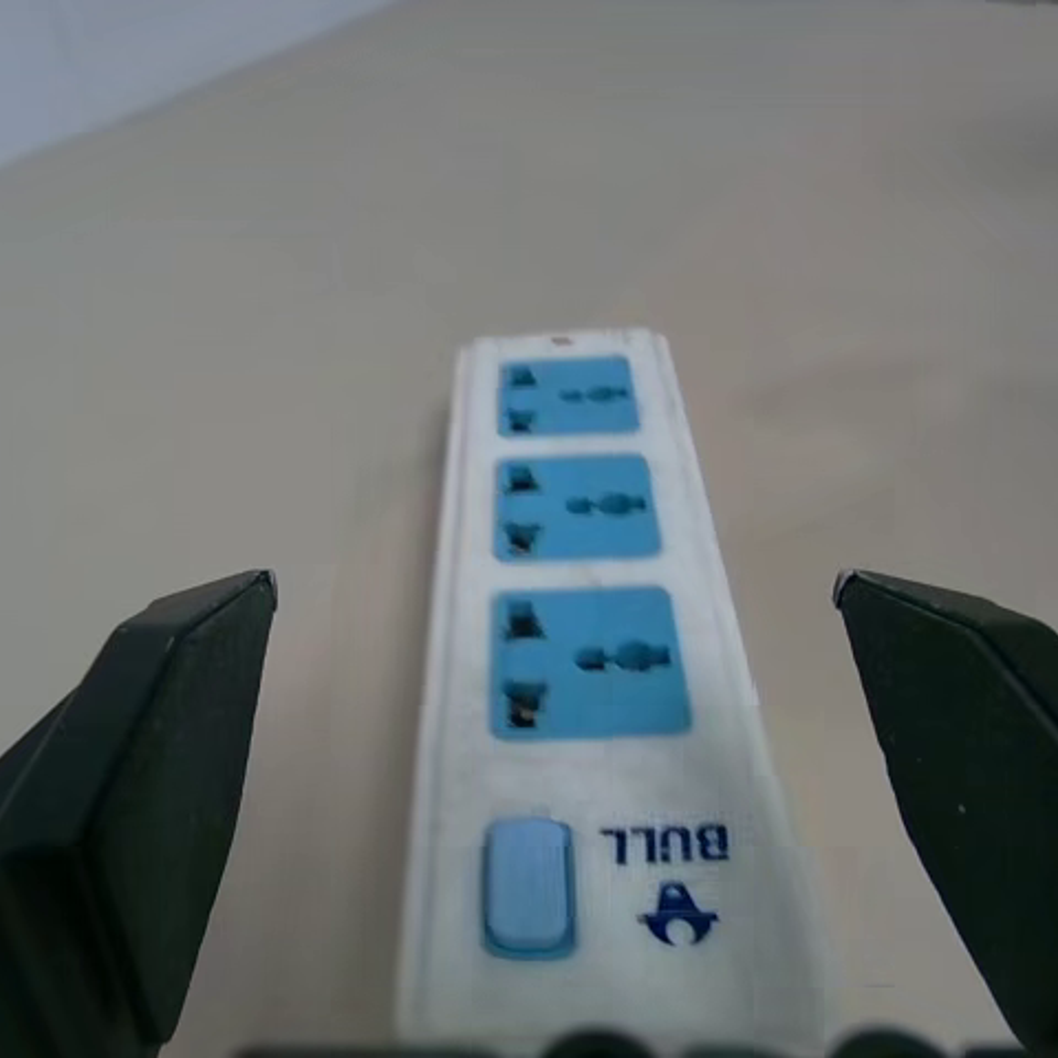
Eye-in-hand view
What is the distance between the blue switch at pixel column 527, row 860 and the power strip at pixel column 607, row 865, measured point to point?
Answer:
11 mm or so.
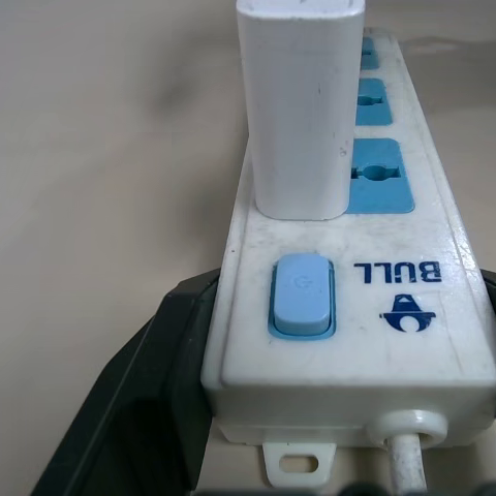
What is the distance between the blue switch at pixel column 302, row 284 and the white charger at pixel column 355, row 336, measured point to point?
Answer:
14 mm or so.
